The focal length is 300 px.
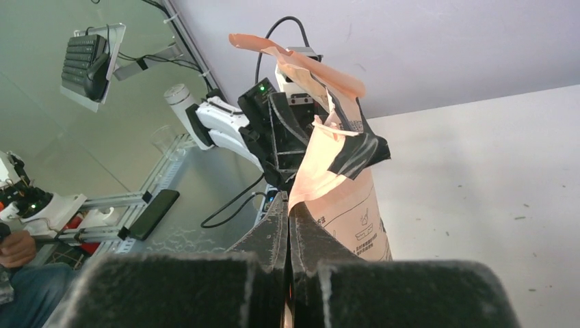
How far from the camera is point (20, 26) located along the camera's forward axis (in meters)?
0.967

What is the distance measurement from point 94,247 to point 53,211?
19.7 cm

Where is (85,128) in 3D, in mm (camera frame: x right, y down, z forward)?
(-807, -140, 1136)

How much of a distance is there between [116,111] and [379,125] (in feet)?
2.939

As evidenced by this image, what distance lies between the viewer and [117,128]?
108.9cm

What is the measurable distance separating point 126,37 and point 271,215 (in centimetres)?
89.7

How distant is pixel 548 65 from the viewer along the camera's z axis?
26.36 inches

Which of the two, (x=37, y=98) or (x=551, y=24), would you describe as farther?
(x=37, y=98)

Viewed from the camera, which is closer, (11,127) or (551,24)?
(551,24)

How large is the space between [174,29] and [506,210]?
82.8 cm

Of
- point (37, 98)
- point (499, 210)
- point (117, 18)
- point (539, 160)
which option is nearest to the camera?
point (499, 210)

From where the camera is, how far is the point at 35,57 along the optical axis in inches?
40.51

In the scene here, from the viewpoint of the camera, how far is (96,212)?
34.84 inches

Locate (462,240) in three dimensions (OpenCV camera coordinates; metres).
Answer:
(0.277, 0.124, 0.477)

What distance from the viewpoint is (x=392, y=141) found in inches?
27.35

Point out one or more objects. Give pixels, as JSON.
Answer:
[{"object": "bag", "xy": [342, 205]}]

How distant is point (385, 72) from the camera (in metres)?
0.755

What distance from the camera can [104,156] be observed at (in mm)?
1189
